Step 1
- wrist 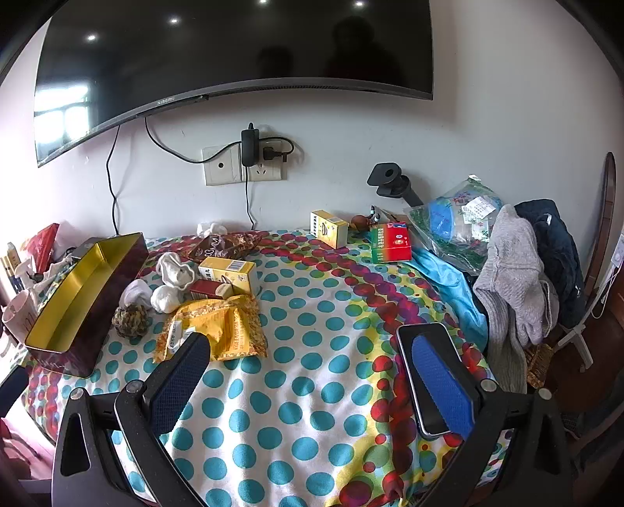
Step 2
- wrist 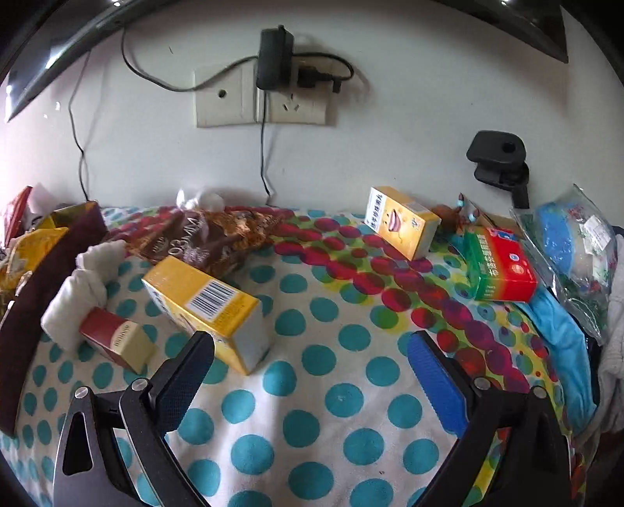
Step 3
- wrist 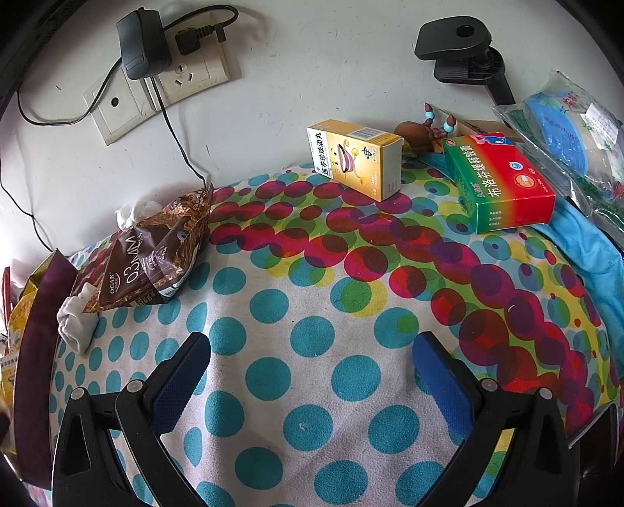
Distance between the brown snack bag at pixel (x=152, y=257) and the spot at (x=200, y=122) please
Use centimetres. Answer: 15.8 centimeters
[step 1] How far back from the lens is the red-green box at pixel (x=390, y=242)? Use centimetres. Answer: 41.8 centimeters
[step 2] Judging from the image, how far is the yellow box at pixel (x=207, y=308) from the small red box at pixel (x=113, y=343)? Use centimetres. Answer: 8.2 centimeters
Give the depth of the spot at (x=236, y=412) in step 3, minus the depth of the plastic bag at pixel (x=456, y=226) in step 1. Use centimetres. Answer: -29.7 centimeters
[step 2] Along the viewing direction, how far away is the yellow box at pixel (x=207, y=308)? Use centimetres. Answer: 12.2 centimeters
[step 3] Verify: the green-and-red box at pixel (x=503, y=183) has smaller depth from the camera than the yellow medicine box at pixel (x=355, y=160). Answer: Yes
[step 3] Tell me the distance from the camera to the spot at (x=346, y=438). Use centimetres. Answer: 8.9 centimeters
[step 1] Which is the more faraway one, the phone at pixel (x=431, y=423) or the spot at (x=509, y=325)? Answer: The spot at (x=509, y=325)
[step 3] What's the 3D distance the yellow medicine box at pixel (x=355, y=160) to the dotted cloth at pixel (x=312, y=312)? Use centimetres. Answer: 12.3 centimeters
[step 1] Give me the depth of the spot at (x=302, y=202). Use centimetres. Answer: 51.7 centimeters
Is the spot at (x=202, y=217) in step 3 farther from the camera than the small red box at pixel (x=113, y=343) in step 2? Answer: Yes
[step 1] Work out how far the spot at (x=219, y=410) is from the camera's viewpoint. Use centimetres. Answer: 19.9 centimeters
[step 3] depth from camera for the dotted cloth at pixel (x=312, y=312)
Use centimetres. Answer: 13.6 centimeters
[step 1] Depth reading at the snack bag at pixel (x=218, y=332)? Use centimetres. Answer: 24.4 centimeters
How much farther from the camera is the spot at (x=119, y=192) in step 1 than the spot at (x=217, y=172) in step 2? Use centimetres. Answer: 15.2 centimeters
